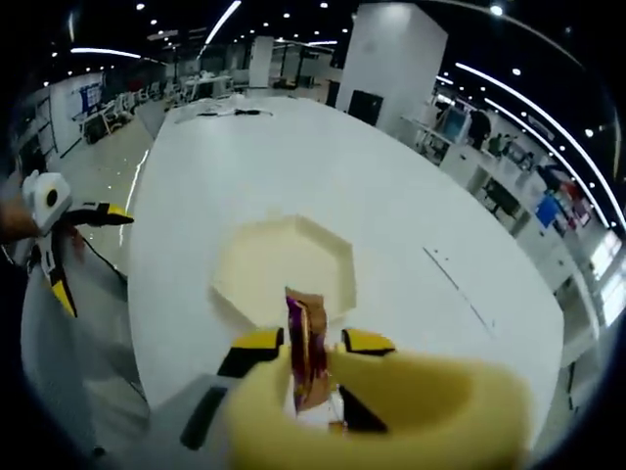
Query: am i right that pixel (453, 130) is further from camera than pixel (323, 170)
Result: yes
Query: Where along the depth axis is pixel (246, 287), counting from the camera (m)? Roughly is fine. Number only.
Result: 0.28
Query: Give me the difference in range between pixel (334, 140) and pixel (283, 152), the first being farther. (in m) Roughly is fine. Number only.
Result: 0.15
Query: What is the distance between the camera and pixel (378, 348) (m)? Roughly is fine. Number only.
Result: 0.08
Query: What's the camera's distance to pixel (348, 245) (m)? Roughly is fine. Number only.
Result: 0.34
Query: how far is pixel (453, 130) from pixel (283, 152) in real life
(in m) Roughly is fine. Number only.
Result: 2.09
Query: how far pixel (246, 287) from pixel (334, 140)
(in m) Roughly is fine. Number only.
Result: 0.70
